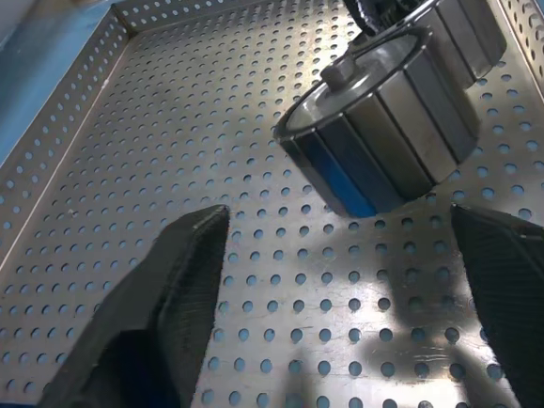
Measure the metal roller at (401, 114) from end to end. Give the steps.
Physical size ≈ 3.4 cm
Endpoints: (300, 168), (457, 85)
Apparent size = √((457 − 300)² + (168 − 85)²) = 178 px
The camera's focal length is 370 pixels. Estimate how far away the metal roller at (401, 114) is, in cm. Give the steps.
Distance = focal length × physical size / apparent size = 370 × 3.4 / 178 = 7.1 cm
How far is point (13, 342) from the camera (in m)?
0.234
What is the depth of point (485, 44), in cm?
9.0
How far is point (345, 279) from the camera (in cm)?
19.1
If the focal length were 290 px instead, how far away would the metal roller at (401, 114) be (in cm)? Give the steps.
Distance = focal length × physical size / apparent size = 290 × 3.4 / 178 = 5.5 cm
